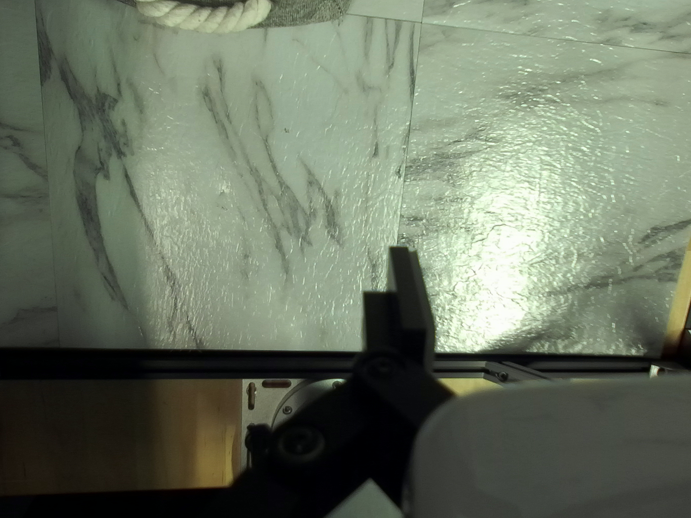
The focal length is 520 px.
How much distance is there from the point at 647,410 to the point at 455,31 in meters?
0.45

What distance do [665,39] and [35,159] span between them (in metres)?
0.57

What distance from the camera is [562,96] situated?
1.586 ft

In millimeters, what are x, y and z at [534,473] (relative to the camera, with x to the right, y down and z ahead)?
(23, 27, 63)

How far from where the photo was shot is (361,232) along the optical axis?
19.36 inches

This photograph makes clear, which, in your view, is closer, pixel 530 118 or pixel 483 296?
pixel 530 118

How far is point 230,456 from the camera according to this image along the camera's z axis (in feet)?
1.76

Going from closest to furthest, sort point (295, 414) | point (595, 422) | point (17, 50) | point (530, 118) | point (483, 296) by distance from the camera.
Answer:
point (595, 422) → point (295, 414) → point (17, 50) → point (530, 118) → point (483, 296)

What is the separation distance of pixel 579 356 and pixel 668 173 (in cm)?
20.7

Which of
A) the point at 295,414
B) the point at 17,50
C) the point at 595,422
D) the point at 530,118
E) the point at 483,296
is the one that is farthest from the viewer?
the point at 483,296

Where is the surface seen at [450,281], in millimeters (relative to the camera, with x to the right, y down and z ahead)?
(105, 23, 517)

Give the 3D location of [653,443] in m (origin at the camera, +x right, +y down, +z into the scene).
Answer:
(0.040, 0.024, 0.066)

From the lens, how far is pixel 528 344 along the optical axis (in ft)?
1.80

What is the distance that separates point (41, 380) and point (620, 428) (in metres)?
0.54

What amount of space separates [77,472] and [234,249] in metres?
0.28

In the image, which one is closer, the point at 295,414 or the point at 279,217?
the point at 295,414

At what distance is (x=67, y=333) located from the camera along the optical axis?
47.9 cm

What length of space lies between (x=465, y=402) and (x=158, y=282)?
44.6 centimetres

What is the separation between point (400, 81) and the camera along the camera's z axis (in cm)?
46.0

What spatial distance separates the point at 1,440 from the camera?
19.53 inches

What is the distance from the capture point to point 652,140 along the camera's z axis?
50.6 cm

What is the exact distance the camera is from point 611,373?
56.2 cm
